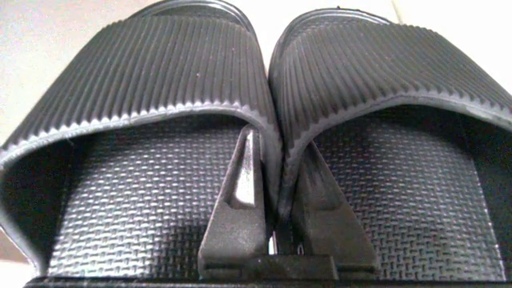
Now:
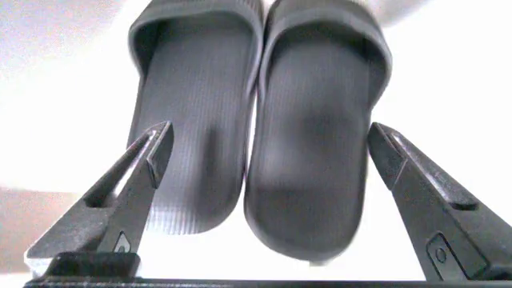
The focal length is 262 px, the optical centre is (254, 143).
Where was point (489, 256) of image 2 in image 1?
on the gripper
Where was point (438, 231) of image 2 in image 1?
on the gripper
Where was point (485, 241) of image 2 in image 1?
on the gripper
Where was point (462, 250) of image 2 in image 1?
on the gripper
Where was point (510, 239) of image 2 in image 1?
on the gripper
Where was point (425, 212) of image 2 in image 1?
on the gripper
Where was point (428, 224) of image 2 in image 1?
on the gripper
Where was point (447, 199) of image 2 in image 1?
on the gripper
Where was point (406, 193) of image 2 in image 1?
on the gripper
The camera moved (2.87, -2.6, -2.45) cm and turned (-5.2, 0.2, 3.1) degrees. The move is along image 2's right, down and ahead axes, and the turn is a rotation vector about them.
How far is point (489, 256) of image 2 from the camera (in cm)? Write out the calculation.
Match in image 1: it moves with the camera, so can't triangulate
Depth ≈ 6.3 cm
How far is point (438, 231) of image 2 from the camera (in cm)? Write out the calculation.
Match in image 1: it moves with the camera, so can't triangulate
Depth ≈ 7.8 cm
